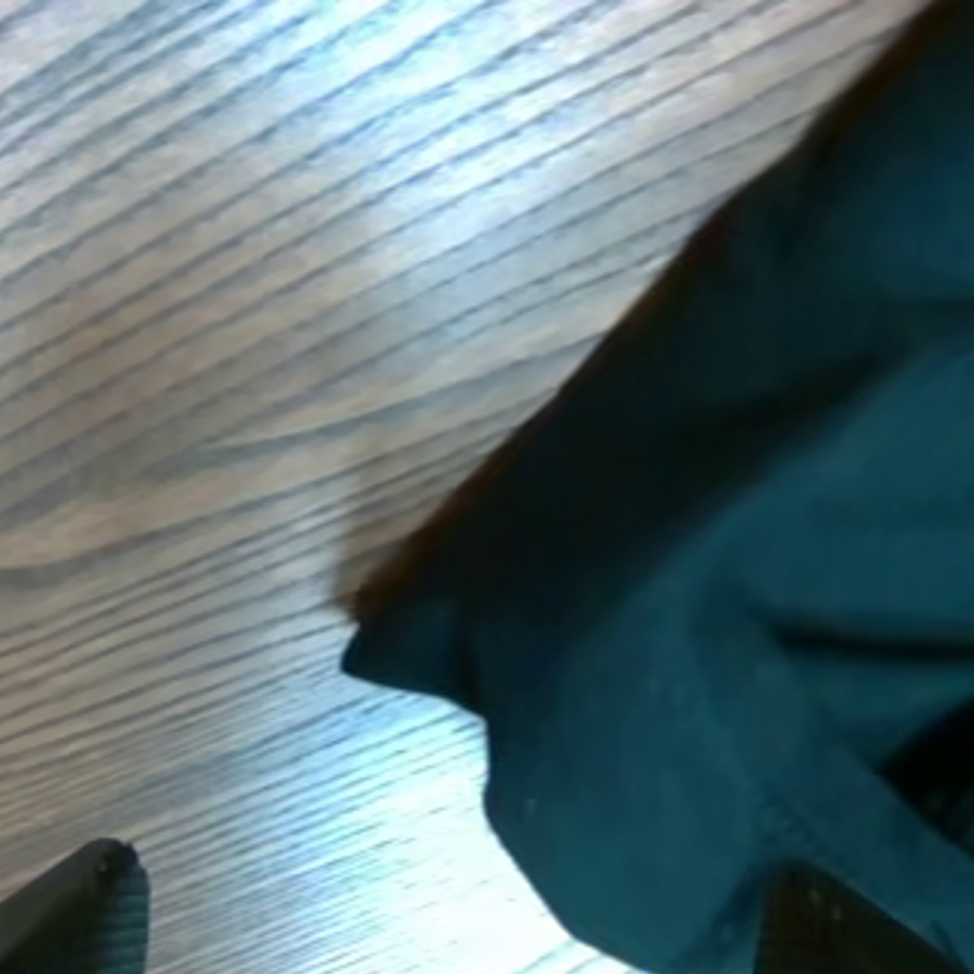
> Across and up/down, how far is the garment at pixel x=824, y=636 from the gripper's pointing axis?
Right: 0.078 meters and down: 0.037 meters.
